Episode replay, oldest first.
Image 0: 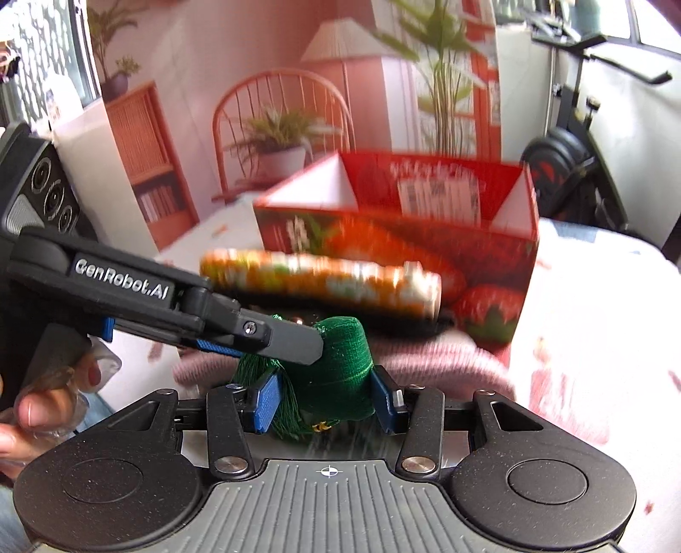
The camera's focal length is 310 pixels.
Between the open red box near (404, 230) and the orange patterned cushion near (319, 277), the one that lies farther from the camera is the open red box.
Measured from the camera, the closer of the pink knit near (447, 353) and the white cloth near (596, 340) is the pink knit.
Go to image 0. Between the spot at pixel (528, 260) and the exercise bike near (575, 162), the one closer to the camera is the spot at pixel (528, 260).
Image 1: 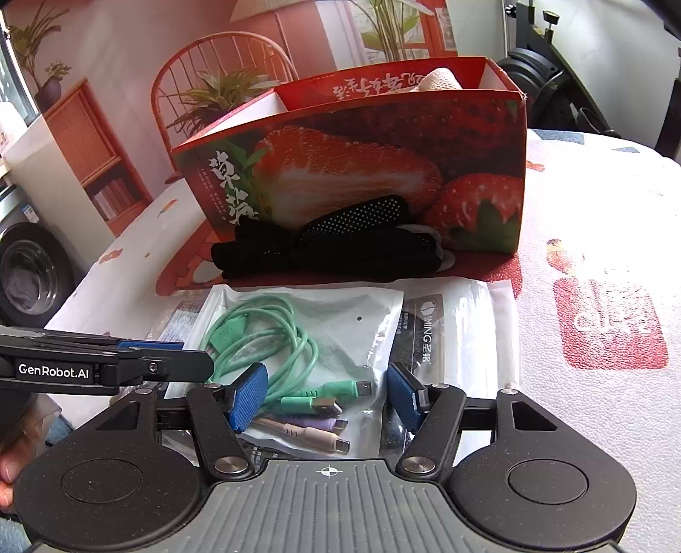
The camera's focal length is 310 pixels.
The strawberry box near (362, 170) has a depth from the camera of 8.6 in.
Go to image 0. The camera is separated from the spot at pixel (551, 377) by 9.9 in.
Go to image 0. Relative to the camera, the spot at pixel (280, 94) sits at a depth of 30.4 in.
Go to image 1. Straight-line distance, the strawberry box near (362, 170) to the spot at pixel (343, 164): 0.6 in.
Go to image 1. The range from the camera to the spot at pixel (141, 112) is 26.7 in.
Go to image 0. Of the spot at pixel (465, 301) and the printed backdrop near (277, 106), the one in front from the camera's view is the spot at pixel (465, 301).
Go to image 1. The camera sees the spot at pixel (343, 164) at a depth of 8.7 in.
